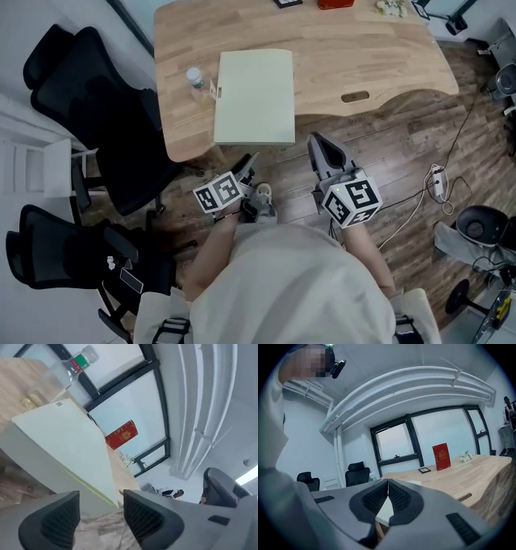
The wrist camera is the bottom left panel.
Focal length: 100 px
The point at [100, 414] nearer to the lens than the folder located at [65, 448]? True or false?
false
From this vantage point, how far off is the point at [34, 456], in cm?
about 9cm
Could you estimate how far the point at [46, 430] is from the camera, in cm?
about 11cm
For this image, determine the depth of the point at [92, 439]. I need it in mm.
about 272mm
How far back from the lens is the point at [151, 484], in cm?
about 345cm
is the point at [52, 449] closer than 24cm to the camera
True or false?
true
